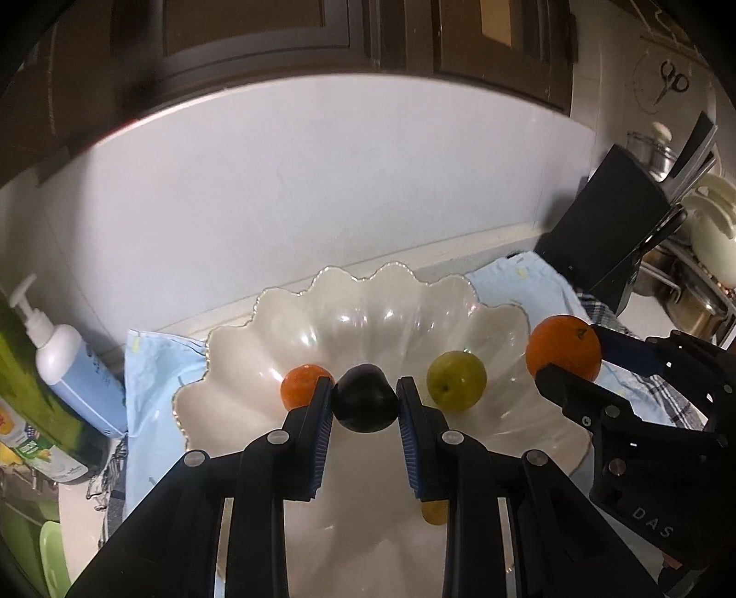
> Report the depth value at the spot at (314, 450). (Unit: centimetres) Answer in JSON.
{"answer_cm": 7.6}
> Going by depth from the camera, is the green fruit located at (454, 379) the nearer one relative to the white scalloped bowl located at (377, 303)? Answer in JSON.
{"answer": true}
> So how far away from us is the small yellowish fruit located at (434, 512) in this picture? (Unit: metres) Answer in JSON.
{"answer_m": 0.143}
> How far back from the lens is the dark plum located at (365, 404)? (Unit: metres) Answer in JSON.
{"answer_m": 0.105}
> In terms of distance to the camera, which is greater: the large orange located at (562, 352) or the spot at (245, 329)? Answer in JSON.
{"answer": "spot at (245, 329)"}
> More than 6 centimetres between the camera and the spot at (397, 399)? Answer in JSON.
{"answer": true}
